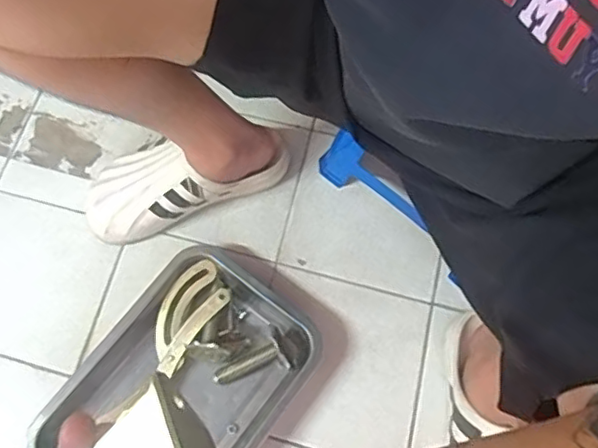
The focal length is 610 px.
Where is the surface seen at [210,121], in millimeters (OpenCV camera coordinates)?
(-98, -113, 649)

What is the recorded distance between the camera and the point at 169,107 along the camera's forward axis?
56.9cm

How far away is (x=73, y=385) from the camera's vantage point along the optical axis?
2.301ft

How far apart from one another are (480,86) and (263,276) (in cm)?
51.2

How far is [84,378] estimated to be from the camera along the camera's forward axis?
711 mm

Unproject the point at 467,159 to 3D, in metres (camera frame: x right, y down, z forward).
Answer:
(0.110, -0.045, 0.416)

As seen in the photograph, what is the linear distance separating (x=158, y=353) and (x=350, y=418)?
9.44 inches

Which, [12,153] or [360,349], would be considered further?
[12,153]

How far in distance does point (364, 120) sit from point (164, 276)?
406 millimetres

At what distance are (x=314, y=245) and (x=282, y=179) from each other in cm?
10.2

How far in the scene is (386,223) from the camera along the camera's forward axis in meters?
0.824

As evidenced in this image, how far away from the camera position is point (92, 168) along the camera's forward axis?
835mm

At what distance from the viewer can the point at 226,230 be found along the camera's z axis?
81.0 cm

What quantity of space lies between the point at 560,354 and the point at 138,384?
20.97 inches

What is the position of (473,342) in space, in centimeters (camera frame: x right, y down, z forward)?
(19.3, 13.0, 72.1)

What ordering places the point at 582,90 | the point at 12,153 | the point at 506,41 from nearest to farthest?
the point at 582,90 < the point at 506,41 < the point at 12,153

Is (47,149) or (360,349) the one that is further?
(47,149)

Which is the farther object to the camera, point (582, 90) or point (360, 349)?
point (360, 349)

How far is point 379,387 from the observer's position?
0.754 meters

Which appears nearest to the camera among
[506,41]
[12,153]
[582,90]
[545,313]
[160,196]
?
[582,90]

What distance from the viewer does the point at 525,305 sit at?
15.63 inches

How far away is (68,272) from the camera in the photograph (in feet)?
2.601

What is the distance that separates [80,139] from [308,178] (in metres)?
0.335
